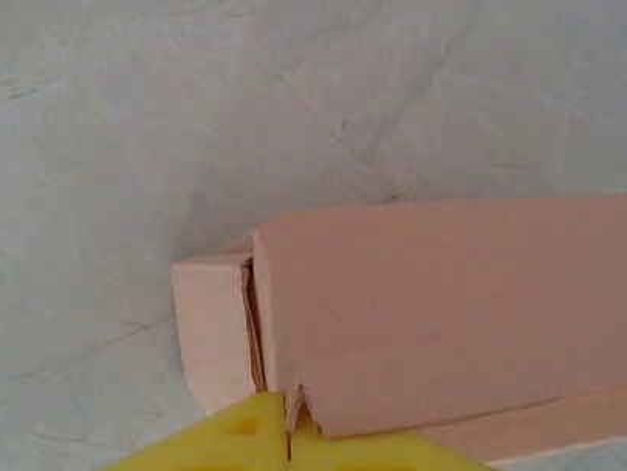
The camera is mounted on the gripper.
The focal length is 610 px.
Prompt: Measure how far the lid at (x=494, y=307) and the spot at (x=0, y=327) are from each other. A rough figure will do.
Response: The distance of the lid at (x=494, y=307) from the spot at (x=0, y=327) is about 149 mm.

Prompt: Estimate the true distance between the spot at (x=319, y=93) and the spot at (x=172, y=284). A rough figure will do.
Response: Taking depth into account, the spot at (x=319, y=93) and the spot at (x=172, y=284) are 80 mm apart.

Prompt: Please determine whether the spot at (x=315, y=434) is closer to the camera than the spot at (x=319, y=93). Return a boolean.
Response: True

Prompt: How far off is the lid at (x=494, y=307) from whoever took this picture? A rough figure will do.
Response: From where the picture was taken, the lid at (x=494, y=307) is about 94 mm away.

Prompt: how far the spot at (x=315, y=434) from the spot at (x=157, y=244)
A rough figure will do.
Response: As the crow flies, the spot at (x=315, y=434) to the spot at (x=157, y=244) is 126 mm.

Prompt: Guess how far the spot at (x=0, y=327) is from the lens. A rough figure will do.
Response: Looking through the camera, the spot at (x=0, y=327) is about 178 mm away.

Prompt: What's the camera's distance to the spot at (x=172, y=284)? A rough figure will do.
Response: From the look of it, the spot at (x=172, y=284) is 194 mm from the camera.

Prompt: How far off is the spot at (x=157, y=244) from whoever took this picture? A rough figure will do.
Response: The distance between the lens and the spot at (x=157, y=244) is 192 mm.

